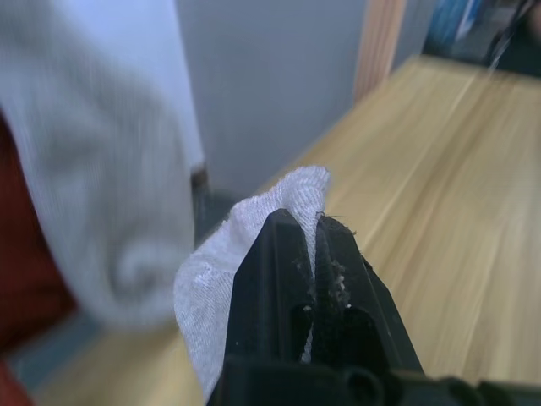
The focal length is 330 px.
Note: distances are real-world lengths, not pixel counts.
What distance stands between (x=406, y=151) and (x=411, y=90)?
12.9 cm

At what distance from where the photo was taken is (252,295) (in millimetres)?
66

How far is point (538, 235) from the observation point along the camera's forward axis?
224 millimetres

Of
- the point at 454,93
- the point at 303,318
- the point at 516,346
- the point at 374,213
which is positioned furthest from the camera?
the point at 454,93

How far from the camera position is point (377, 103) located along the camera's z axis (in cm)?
39.5

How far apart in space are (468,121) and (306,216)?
33.1cm

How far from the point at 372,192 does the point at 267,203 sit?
192 millimetres

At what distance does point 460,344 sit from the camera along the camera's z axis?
0.182 meters

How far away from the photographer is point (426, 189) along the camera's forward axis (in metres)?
0.276

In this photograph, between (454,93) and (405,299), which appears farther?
(454,93)

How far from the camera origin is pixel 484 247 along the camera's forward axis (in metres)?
0.224

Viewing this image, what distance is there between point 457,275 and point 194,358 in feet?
0.600

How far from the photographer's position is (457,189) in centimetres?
26.9

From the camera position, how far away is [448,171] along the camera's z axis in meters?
0.288

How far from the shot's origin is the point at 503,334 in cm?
18.2

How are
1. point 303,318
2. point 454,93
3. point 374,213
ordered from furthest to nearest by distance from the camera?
point 454,93, point 374,213, point 303,318

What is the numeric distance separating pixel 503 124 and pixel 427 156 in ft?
0.300

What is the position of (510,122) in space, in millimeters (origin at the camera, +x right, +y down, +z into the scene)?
(239, -80, 325)

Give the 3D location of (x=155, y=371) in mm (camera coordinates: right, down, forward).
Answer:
(-63, 94, 182)

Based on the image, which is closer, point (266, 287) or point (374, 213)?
point (266, 287)

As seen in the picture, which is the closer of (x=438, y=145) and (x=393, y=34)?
(x=438, y=145)

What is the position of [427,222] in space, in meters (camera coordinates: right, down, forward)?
(0.119, 0.015, 0.249)
